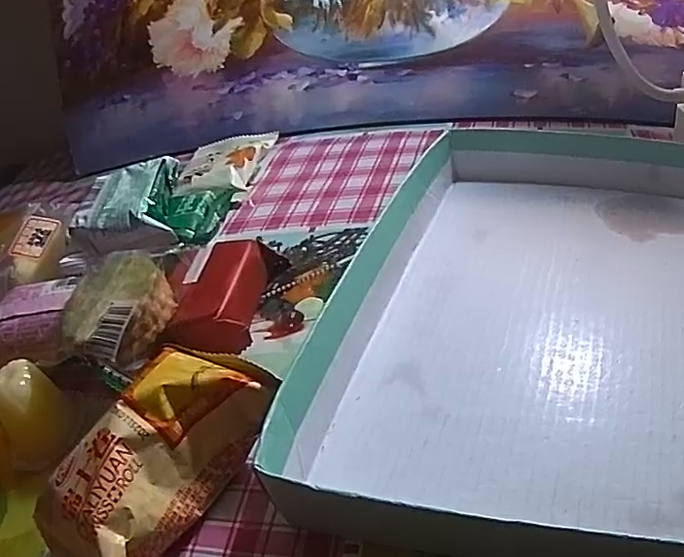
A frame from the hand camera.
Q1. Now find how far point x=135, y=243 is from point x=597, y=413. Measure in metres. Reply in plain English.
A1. approx 0.248 m

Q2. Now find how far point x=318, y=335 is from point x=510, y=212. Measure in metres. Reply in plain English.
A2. approx 0.140 m

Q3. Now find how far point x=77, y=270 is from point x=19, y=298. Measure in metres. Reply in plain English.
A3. approx 0.039 m

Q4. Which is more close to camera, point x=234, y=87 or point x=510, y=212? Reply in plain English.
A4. Closer: point x=510, y=212

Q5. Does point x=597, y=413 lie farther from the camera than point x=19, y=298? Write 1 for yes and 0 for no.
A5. 0

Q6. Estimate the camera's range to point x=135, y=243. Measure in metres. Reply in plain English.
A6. That's 0.316 m.

